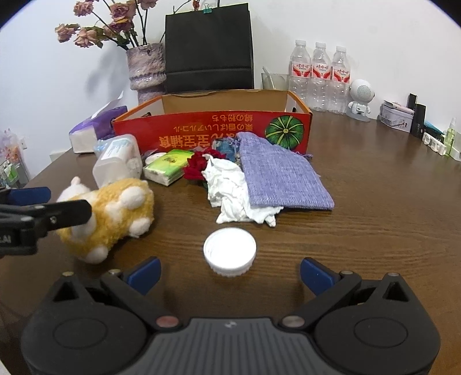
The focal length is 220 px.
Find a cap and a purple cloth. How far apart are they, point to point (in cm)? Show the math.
Cap: pixel (229, 249), depth ~ 16.1 cm
Purple cloth: pixel (279, 177), depth ~ 22.4 cm
Gap across the image ~ 8.2 cm
Depth gap = 22.4 - 16.1 = 6.3 cm
Total distance = sqrt(gap across the image**2 + depth gap**2) = sqrt(8.2**2 + 6.3**2) = 10.3 cm
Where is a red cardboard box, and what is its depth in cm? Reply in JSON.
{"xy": [184, 121], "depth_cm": 29.7}
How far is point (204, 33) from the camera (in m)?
0.439
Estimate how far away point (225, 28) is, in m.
0.419
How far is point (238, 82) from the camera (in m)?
0.507
